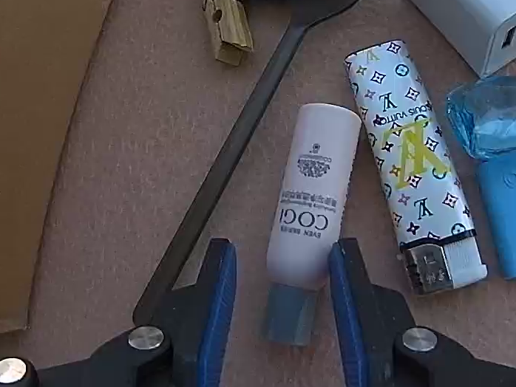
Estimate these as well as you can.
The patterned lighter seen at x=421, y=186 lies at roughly 12.8 centimetres from the camera.
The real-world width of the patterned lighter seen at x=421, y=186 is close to 2.2 centimetres.
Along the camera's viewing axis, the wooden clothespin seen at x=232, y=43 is 15.9 centimetres out.
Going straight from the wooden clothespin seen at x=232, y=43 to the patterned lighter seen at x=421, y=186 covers 8.1 centimetres.
